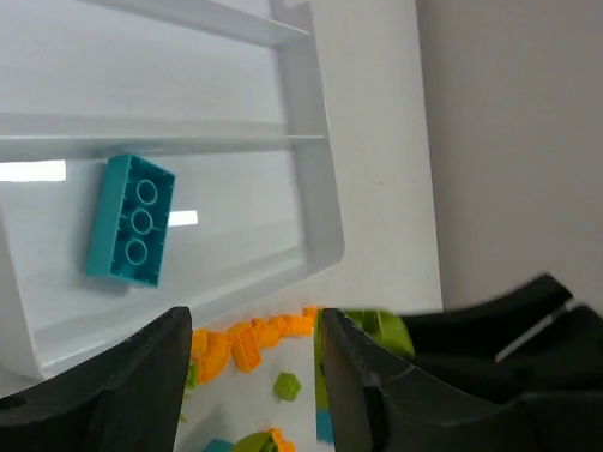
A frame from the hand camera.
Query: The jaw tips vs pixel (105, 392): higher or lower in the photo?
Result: In the photo, the jaw tips appear higher than pixel (105, 392).
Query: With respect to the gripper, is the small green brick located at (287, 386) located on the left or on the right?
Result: Easy: right.
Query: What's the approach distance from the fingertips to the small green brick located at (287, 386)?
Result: Roughly 7.4cm ahead of the tips.
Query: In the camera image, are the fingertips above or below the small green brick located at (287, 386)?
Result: In the camera image, the fingertips are above the small green brick located at (287, 386).
